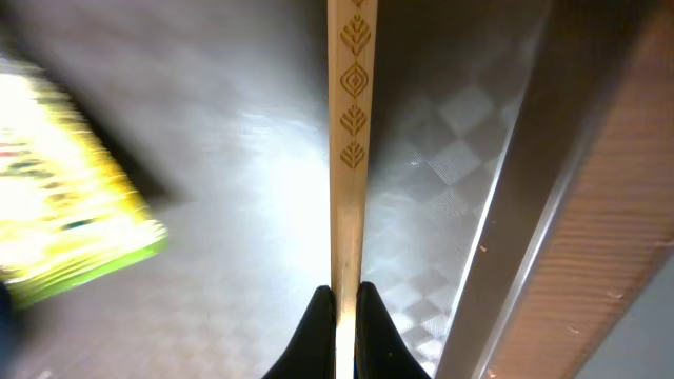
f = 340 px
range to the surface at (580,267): 5.3 inches
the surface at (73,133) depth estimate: 4.1 inches
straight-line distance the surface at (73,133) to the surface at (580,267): 7.4 inches
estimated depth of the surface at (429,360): 6.8 inches
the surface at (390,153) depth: 4.4 inches
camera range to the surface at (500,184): 4.6 inches
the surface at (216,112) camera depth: 4.3 inches
